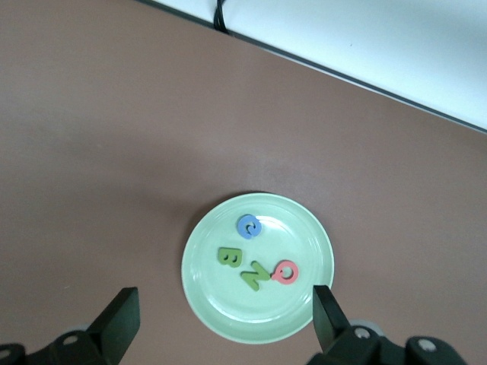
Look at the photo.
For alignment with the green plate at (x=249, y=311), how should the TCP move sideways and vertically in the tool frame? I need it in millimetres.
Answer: Right 18 millimeters / down 139 millimeters.
